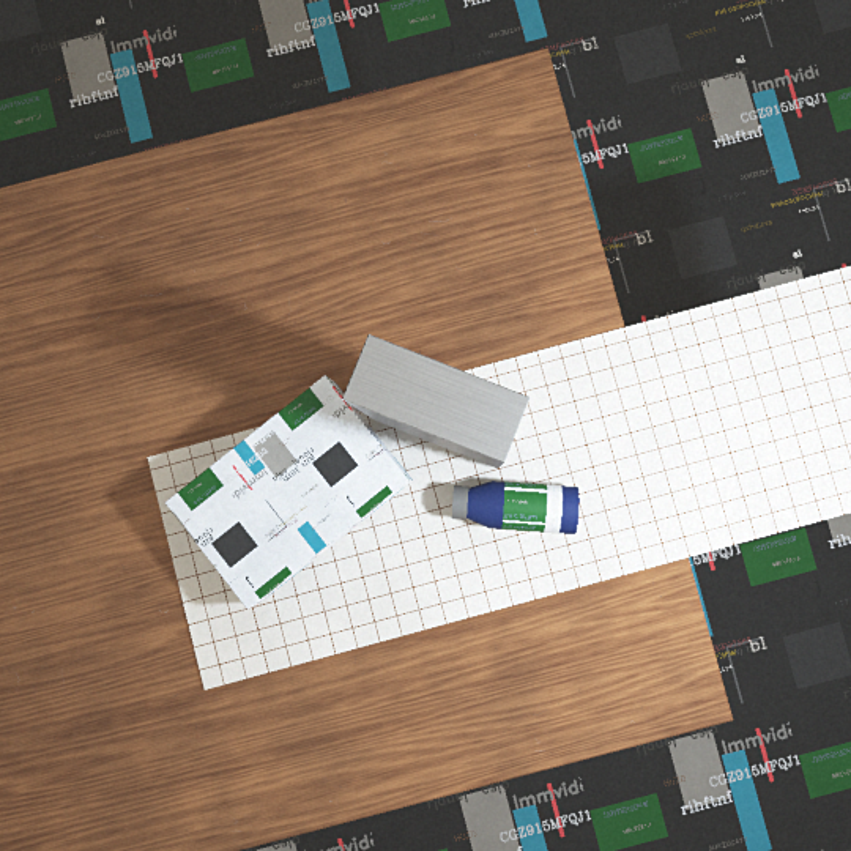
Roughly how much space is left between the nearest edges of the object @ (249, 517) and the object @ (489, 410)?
7 millimetres
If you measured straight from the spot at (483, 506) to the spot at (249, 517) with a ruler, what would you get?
199 millimetres
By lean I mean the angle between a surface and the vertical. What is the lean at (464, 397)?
90 deg
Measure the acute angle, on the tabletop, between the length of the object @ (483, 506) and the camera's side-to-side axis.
4 deg
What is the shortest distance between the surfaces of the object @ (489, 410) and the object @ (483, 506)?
12 millimetres
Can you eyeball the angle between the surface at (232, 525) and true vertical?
90 deg
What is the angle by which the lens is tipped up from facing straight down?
5 deg
